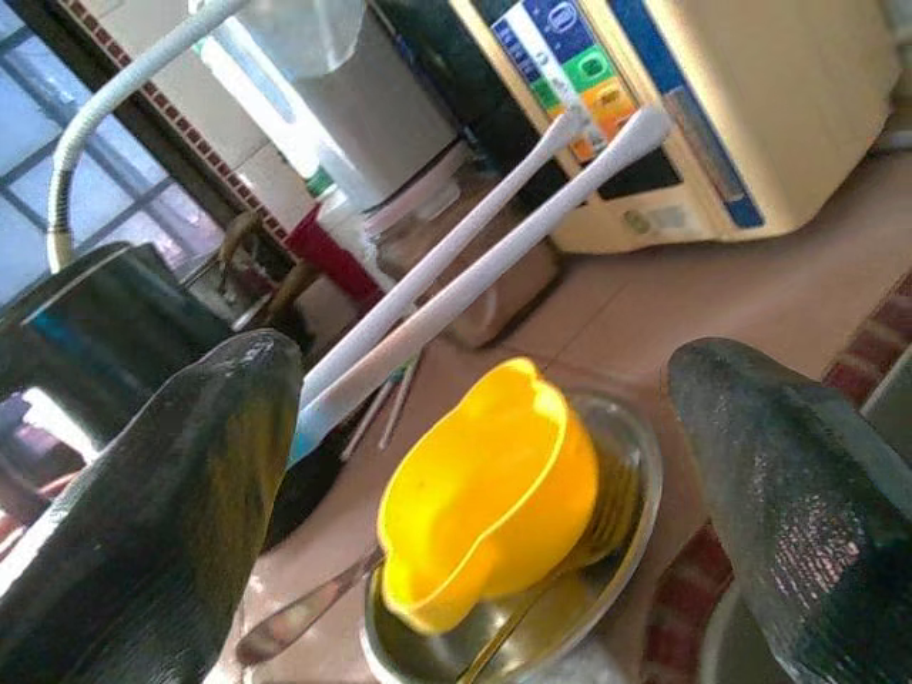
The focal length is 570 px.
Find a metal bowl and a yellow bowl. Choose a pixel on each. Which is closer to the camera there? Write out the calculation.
Metal bowl: at (401, 654), depth ~ 24.7 cm
Yellow bowl: at (489, 499), depth ~ 29.9 cm
Depths: 24.7 < 29.9
Closer to the camera: metal bowl
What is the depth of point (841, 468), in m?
0.06
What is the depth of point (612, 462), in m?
0.28
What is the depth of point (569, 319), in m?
0.44
